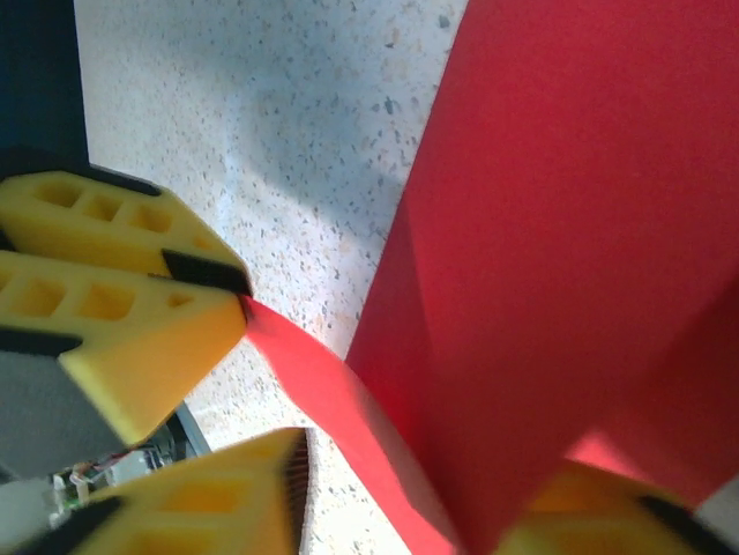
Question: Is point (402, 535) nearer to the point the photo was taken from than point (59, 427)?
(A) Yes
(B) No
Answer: (B) No

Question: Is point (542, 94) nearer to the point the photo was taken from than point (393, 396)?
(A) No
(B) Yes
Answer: (B) Yes

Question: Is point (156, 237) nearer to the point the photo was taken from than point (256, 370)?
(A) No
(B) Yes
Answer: (B) Yes

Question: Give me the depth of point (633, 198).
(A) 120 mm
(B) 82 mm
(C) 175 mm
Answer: (B) 82 mm

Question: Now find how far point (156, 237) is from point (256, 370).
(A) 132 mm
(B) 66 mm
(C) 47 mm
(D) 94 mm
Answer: (A) 132 mm

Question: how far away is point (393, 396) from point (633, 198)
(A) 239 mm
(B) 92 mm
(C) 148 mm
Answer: (B) 92 mm

